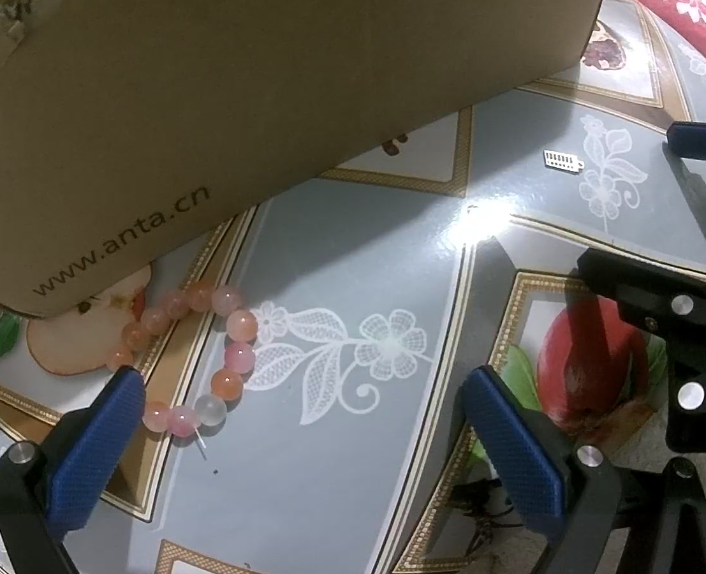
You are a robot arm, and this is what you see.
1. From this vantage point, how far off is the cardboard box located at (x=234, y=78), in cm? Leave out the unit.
9
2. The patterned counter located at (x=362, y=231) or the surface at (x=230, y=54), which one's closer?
surface at (x=230, y=54)
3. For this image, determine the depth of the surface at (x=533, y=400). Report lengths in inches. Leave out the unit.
4
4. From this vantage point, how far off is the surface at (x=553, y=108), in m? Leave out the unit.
0.15
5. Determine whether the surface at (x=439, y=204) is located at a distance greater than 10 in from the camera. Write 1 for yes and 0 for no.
0
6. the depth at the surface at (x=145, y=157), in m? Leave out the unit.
0.09
